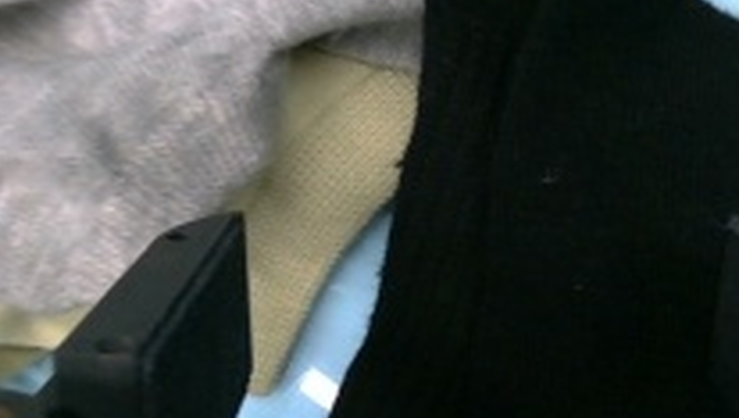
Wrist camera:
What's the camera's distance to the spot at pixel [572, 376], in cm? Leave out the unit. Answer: 9.5
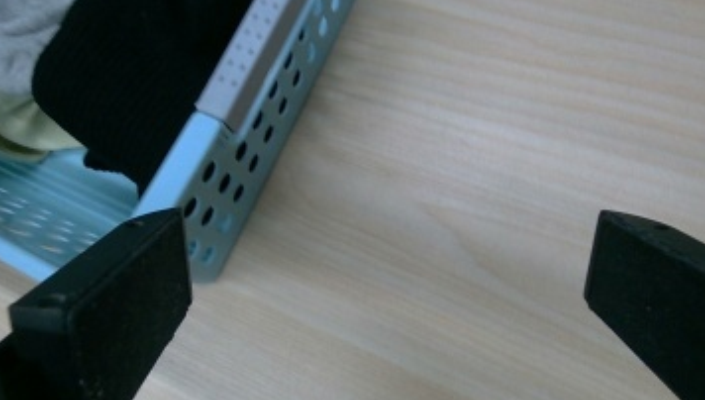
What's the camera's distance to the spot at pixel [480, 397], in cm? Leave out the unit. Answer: 17.5
